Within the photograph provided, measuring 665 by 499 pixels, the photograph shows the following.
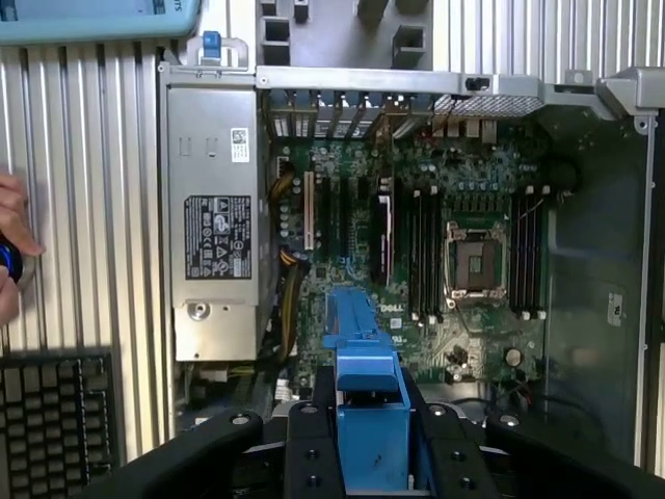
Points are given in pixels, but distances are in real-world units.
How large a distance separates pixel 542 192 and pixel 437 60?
200 millimetres

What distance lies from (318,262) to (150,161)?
0.746ft

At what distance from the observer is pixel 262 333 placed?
35.1cm

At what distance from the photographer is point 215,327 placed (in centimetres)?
32.0

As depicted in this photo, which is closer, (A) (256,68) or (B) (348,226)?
(A) (256,68)

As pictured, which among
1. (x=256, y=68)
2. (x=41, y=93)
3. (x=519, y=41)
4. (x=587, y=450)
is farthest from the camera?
(x=519, y=41)

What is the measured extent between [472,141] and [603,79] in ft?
0.48

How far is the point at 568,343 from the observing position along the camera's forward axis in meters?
0.46

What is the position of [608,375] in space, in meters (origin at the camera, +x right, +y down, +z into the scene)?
(0.271, 0.119, 0.396)

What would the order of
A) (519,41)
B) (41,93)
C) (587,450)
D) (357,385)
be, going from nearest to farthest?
(587,450) → (357,385) → (41,93) → (519,41)

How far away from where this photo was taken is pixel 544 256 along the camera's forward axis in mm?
493

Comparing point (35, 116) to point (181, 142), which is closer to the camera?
point (181, 142)

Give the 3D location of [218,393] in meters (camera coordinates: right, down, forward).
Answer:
(-0.106, 0.130, 0.380)

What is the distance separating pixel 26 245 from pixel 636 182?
0.61 meters

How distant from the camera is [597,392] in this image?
0.41m

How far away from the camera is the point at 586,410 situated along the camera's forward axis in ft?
1.40

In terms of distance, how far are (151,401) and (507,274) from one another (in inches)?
17.94

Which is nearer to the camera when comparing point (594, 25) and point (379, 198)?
point (379, 198)

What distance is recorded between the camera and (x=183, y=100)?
30.4cm

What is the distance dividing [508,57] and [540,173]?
5.77 inches

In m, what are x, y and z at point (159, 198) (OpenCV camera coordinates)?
(-0.202, -0.066, 0.477)

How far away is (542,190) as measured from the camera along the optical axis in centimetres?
47.5

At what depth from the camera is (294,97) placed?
32.6 centimetres
